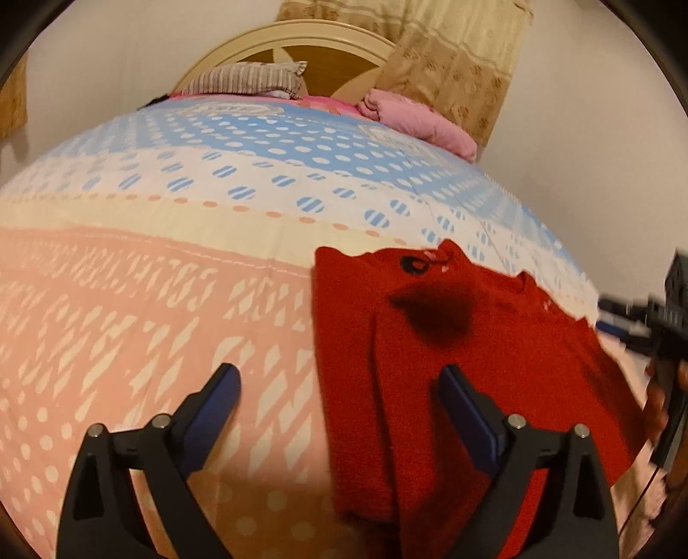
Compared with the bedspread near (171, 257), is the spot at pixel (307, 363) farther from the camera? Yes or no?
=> no
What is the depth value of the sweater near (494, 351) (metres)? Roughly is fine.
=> I'd estimate 0.17 metres.
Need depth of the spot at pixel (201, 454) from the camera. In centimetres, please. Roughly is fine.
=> Maybe 7 centimetres.
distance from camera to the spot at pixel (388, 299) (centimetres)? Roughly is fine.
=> Around 16 centimetres.
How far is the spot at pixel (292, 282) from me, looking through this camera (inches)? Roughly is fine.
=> Close to 7 inches.
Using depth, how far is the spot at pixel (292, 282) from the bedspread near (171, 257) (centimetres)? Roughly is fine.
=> That's roughly 9 centimetres.
